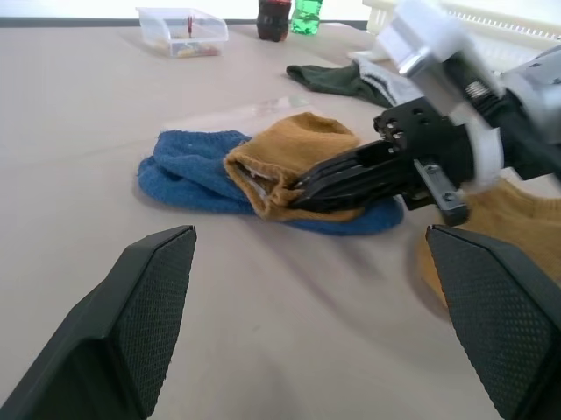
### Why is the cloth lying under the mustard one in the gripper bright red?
It's blue, not red.

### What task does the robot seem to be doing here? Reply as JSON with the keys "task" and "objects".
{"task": "picking up or sorting cloth items on a table", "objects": ["mustard-brown cloth", "blue cloth"]}

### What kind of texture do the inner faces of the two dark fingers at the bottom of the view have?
A fine, mesh-like texture

### the spot at 455,261 vs the mustard-yellow sock near 294,157, which is further away
the mustard-yellow sock near 294,157

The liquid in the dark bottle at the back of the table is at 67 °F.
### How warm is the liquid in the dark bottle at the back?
The liquid in the dark bottle is at 67 °F.

### Distance between the mustard-yellow sock near 294,157 and the spot at 404,291 please
(in meters) A rough figure will do.
0.12m

